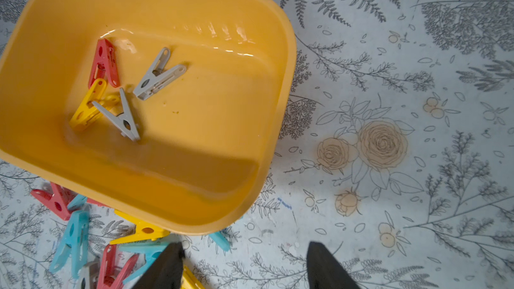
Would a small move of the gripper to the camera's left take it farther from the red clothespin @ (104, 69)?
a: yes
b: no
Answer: b
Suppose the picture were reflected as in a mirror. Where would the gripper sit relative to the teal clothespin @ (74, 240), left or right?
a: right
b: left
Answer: b
